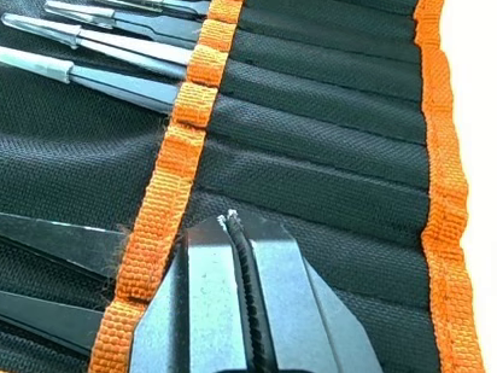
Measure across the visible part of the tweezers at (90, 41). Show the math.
Real size ≈ 5.7 cm
Opposite edges: (1, 19), (186, 65)
Size in the image = √((186 − 1)² + (65 − 19)²) = 191 px
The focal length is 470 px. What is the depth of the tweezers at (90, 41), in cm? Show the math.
Depth = focal length × real size / size in the image = 470 × 5.7 / 191 = 14.0 cm
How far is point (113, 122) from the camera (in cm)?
12.9
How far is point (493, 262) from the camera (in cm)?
10.8
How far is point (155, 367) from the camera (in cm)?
6.0
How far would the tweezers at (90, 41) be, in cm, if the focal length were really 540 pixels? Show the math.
Depth = focal length × real size / size in the image = 540 × 5.7 / 191 = 16.1 cm
